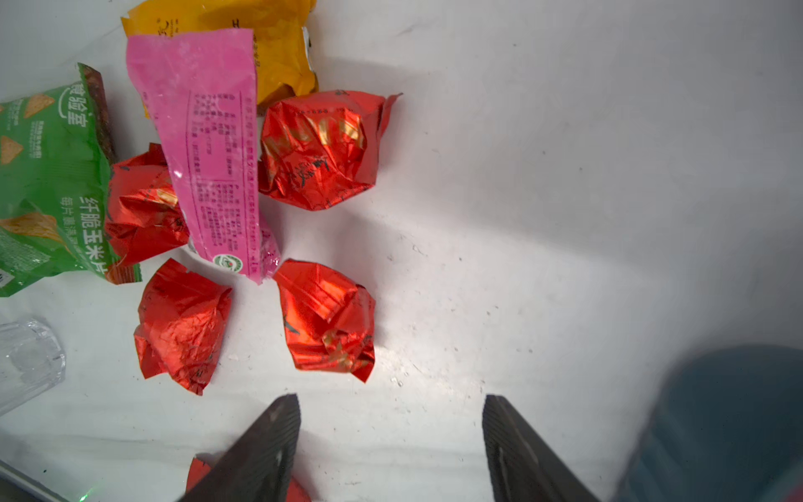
Q: Please report the distance between the fingertips and the green snack bag near x=60, y=187.
1. 12.0 centimeters
2. 24.4 centimeters
A: 2. 24.4 centimeters
